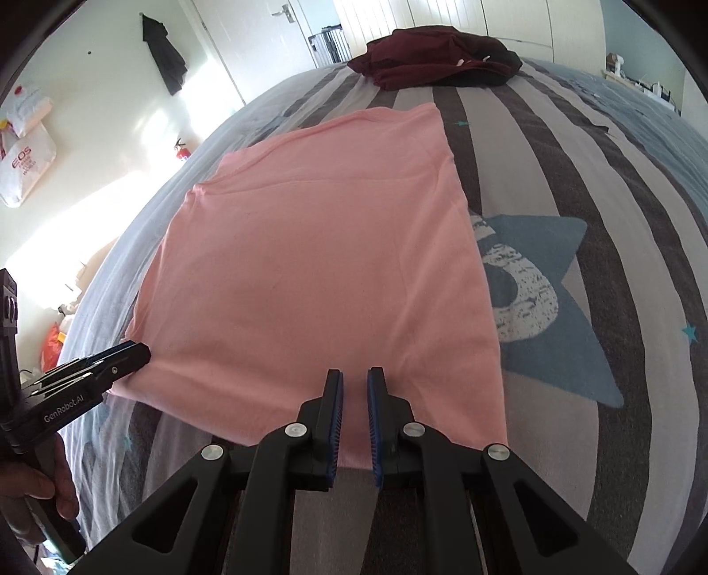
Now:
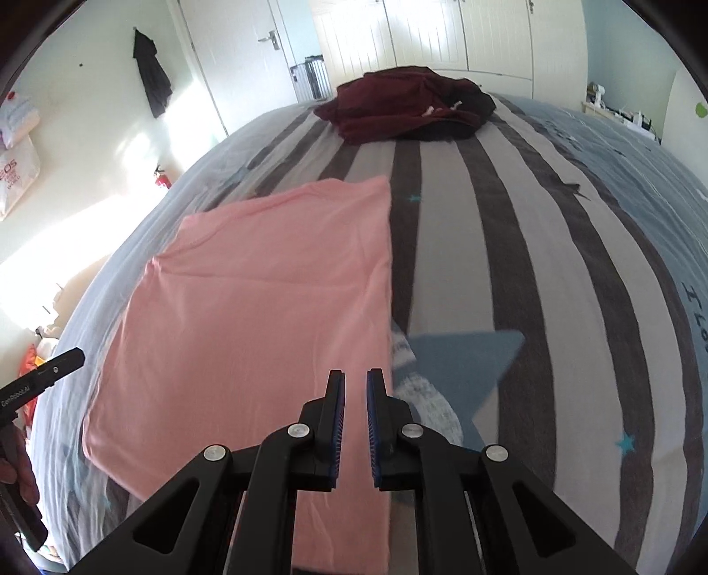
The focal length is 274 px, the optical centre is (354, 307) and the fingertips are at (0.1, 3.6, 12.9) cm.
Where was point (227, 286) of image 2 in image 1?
[287, 188]
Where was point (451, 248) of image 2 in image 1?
[506, 157]
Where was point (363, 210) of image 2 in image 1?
[418, 126]
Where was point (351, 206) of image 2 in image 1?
[406, 124]
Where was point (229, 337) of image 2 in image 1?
[295, 226]
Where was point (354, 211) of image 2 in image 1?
[410, 127]
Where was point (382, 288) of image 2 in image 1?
[455, 176]
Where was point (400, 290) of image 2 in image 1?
[468, 184]
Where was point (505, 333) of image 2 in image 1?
[570, 219]
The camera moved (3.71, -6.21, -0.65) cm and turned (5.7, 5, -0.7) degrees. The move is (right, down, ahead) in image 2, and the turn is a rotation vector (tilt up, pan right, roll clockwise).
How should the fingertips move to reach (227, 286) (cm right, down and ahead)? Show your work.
Same point in image 1: (287, 188)
Lens distortion: too large to triangulate
Depth by eye ~ 22.7 cm
Right of the camera ~ -11.4 cm
Down from the camera ~ -1.9 cm
From the fingertips = (right, down, depth) - fingertips = (-11.4, -1.9, 22.7) - (0.1, 3.6, 12.9) = (-11.5, -5.5, 9.8) cm
Between the fingers? no
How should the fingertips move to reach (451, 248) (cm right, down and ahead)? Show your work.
Same point in image 1: (506, 157)
Lens distortion: too large to triangulate
Depth by eye ~ 21.9 cm
Right of the camera ~ 8.2 cm
Down from the camera ~ -5.1 cm
From the fingertips = (right, down, depth) - fingertips = (8.2, -5.1, 21.9) - (0.1, 3.6, 12.9) = (8.1, -8.7, 9.0) cm
Between the fingers? no
